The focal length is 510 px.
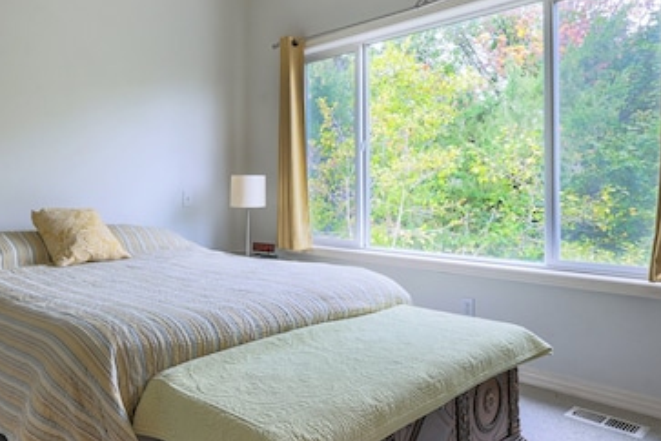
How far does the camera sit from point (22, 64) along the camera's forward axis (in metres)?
3.03

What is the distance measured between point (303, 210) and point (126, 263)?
5.19ft

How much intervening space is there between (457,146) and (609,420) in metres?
1.67

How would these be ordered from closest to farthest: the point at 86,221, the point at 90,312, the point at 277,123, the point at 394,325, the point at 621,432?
the point at 90,312
the point at 394,325
the point at 621,432
the point at 86,221
the point at 277,123

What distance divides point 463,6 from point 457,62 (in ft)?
1.10

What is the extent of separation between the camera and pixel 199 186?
4.12 metres

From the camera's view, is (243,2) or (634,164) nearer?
(634,164)

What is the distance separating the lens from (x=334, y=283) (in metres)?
2.29

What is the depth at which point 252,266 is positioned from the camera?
2675 mm

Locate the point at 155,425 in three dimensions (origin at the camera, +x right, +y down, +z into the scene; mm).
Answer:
(-485, 565, 1351)

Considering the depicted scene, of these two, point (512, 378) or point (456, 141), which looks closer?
point (512, 378)

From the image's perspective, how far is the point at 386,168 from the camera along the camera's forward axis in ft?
12.3

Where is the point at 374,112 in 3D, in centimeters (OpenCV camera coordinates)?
(30, -79, 382)

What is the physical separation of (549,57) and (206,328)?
2.40 m

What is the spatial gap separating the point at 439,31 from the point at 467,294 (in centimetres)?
168

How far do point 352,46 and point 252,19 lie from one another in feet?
3.65

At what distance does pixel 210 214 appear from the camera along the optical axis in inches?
166

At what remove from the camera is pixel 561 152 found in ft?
9.71

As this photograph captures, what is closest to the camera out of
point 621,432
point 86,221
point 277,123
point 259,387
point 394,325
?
point 259,387

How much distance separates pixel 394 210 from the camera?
370 centimetres

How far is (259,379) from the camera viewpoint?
1.43 m

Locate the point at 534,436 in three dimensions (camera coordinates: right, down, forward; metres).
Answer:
(0.87, 0.94, 2.36)
